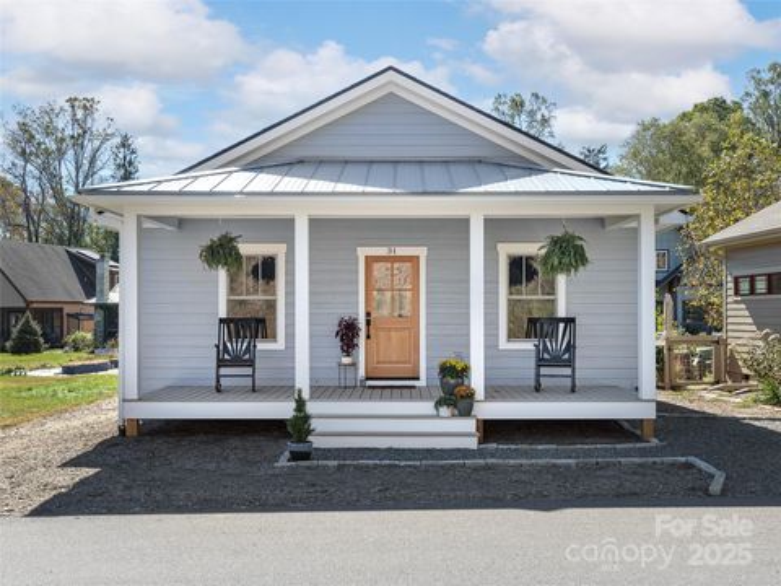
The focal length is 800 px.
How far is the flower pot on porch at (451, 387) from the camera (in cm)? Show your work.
Endpoints: (439, 383), (464, 383)
True size ≈ 29.7 cm
Apparent size = 464 - 439 = 25 px
Depth = focal length · true size / apparent size = 800 · 29.7 / 25 = 950.4 cm
